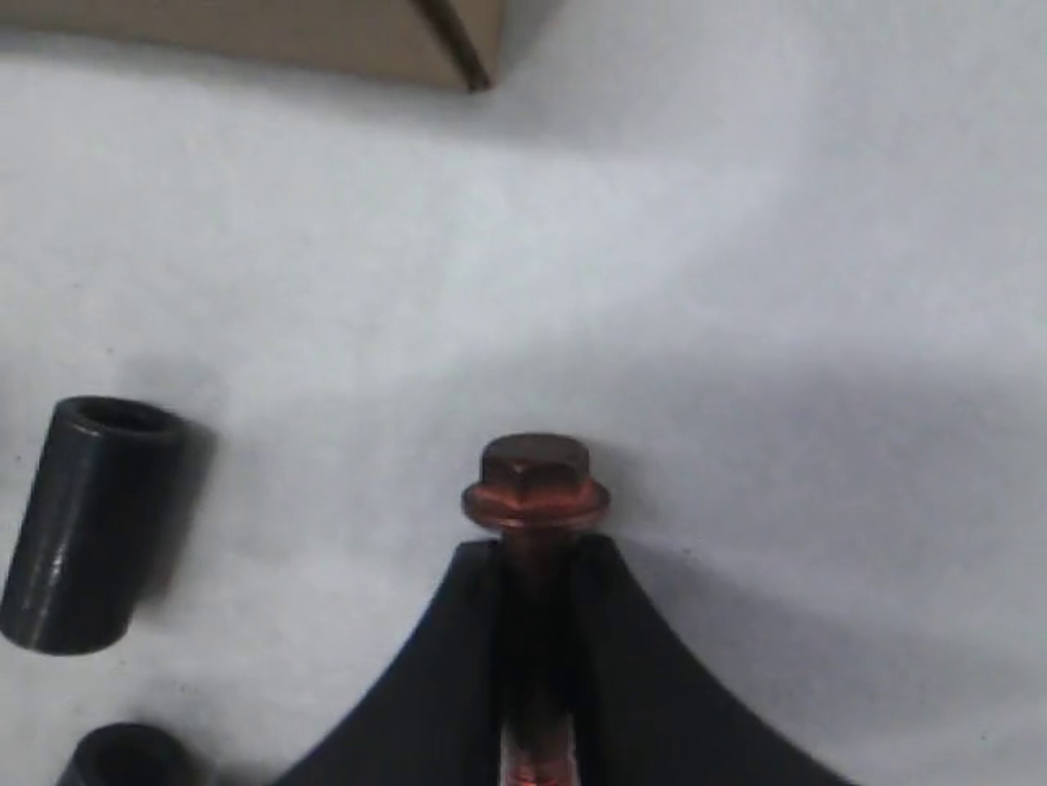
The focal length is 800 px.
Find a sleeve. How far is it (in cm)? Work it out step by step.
Pixel: (89, 526)
Edges: (57, 654), (130, 399)
Span in pixels = √((130 - 57)² + (654 - 399)²) = 265 px
Real span ≈ 3.6 cm
Depth = focal length · real span / span in pixels = 800 · 3.6 / 265 = 10.9 cm
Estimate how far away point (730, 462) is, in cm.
11.5
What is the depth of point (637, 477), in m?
0.116
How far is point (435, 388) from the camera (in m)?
0.118
